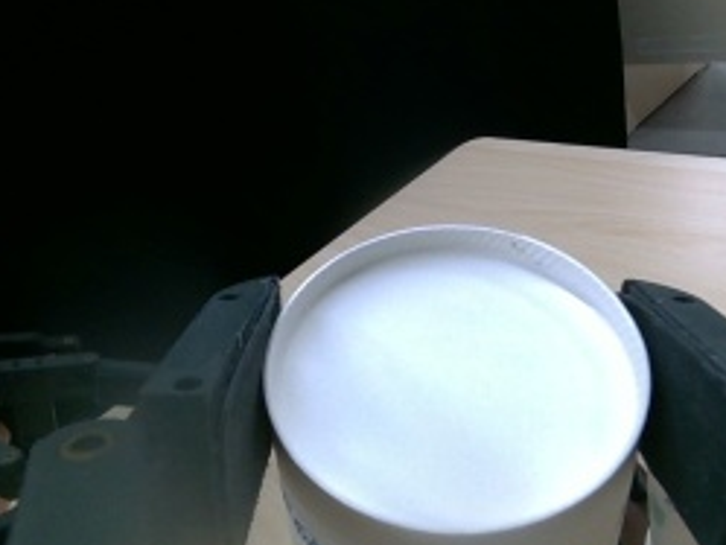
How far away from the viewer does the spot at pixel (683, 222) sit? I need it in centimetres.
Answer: approximately 44.5 centimetres
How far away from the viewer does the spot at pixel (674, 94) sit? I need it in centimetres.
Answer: approximately 199.8 centimetres
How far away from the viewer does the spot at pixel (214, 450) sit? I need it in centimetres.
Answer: approximately 7.0 centimetres
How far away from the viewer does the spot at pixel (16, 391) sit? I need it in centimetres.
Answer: approximately 30.7 centimetres
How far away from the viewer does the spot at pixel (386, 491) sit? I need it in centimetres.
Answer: approximately 7.3 centimetres
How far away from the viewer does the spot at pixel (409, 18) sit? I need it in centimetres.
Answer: approximately 124.7 centimetres
